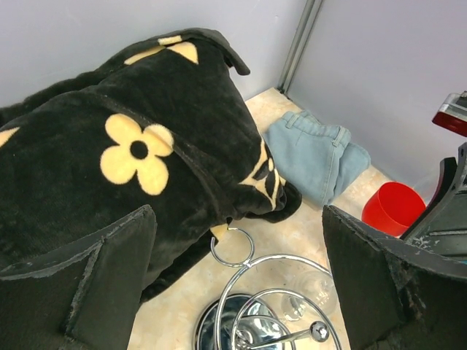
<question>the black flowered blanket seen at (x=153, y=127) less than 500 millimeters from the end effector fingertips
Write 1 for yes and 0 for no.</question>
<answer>1</answer>
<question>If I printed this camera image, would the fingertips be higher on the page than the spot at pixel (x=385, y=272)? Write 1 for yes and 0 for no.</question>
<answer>1</answer>
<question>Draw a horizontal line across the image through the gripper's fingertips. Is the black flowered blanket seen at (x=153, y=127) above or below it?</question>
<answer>above</answer>
